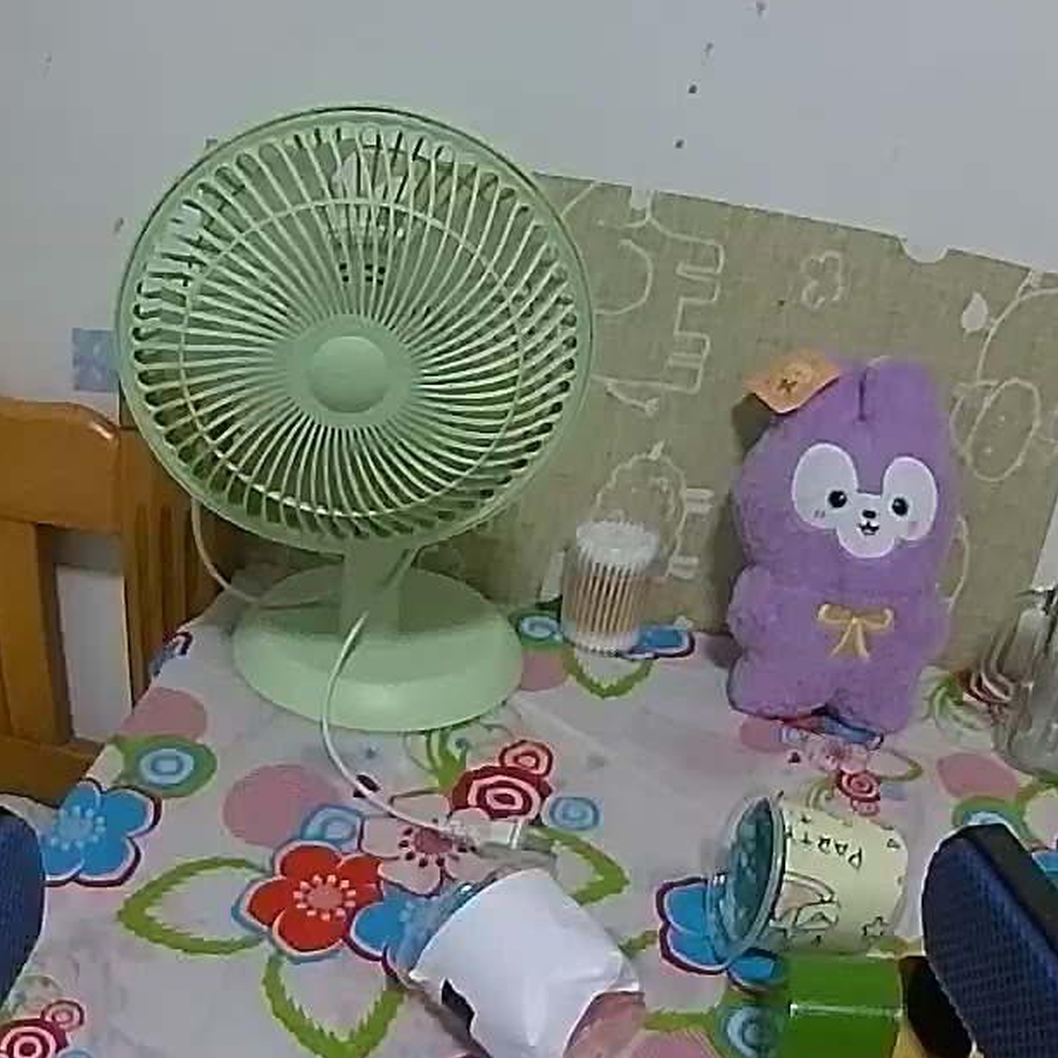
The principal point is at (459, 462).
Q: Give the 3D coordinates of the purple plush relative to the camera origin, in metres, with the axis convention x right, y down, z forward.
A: (0.215, -0.010, 0.594)
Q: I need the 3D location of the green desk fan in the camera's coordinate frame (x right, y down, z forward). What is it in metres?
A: (-0.051, -0.086, 0.446)
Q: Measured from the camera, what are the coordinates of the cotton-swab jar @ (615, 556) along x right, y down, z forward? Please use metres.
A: (0.087, 0.028, 0.658)
